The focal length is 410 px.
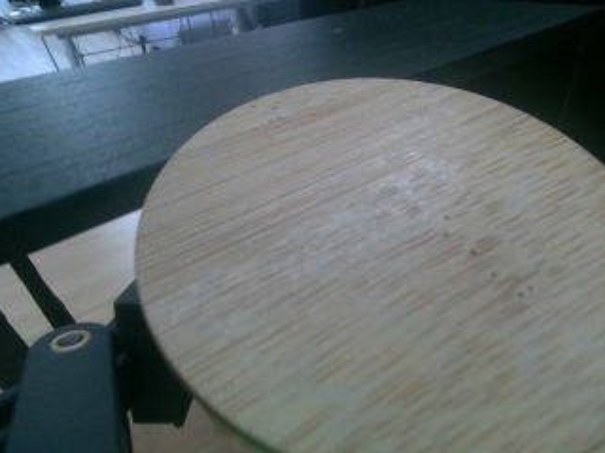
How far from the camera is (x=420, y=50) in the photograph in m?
0.265

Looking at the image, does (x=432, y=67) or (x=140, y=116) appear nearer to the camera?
(x=140, y=116)

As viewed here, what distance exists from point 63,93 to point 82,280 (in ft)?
0.843

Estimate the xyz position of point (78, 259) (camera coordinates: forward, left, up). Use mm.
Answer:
(475, 253, -37)

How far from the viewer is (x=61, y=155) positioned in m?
0.170

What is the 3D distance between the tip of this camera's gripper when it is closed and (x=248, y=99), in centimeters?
12.8

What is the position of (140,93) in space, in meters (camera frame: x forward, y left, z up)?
(0.235, 0.091, 0.075)

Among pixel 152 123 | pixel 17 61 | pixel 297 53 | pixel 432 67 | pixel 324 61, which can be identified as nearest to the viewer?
pixel 152 123

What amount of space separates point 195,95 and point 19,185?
101mm

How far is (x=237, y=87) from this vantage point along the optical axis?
228mm

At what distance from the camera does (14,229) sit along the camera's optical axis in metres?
0.137

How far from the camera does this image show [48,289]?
35.5 cm

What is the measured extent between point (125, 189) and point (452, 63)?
0.640ft

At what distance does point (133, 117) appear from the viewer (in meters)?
0.202

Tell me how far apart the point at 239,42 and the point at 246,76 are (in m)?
0.108

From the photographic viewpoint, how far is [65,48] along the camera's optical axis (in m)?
1.582

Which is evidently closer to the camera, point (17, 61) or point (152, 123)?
point (152, 123)

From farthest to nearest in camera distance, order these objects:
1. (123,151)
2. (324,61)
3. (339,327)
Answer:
(324,61) → (123,151) → (339,327)

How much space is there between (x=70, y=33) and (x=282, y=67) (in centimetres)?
135.6

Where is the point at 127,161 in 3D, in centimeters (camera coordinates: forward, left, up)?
(16.1, 6.7, 2.5)

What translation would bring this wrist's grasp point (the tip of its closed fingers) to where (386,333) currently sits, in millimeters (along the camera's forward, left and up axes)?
(-58, 4, -7)

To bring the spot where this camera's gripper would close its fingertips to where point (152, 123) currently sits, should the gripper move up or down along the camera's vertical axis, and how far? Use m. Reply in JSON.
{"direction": "up", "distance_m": 0.055}

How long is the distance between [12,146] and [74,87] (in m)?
0.090

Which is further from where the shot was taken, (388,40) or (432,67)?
(388,40)

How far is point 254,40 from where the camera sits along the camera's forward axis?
338mm

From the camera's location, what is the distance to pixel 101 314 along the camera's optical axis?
1.314 feet

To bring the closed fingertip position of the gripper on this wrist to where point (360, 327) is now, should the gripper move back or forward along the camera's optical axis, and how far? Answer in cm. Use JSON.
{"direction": "back", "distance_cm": 5.7}
